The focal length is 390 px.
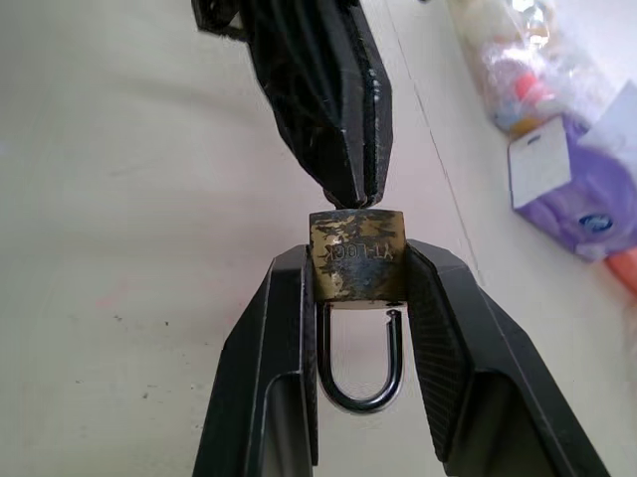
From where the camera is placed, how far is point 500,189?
0.395m

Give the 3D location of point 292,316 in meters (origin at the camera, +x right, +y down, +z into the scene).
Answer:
(-0.004, 0.013, 0.067)

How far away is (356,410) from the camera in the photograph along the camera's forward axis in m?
0.093

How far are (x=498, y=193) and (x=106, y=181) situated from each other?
0.349m

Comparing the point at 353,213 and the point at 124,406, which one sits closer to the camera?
the point at 353,213

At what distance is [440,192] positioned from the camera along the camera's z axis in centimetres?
33.5

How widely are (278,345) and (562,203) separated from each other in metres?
0.354

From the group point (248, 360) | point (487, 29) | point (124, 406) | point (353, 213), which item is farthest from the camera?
point (487, 29)

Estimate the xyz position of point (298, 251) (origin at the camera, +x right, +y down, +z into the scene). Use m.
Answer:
(-0.004, 0.003, 0.095)

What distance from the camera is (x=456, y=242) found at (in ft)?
1.032

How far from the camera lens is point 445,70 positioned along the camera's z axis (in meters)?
0.442

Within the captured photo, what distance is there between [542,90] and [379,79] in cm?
36.7

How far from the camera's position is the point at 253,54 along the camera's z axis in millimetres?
112

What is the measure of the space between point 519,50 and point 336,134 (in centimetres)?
43.1

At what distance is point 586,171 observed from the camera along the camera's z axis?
0.322 m

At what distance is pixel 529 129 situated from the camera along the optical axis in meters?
0.397

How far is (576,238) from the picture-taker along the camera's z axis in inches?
13.76

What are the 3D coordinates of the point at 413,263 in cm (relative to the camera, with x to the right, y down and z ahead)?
(2.2, 0.6, 8.8)

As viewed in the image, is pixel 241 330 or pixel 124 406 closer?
pixel 241 330

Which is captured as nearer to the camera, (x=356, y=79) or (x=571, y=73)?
(x=356, y=79)

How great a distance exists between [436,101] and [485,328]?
0.383 metres

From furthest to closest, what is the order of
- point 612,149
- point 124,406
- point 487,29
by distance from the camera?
point 487,29, point 612,149, point 124,406

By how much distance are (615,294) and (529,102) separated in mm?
223
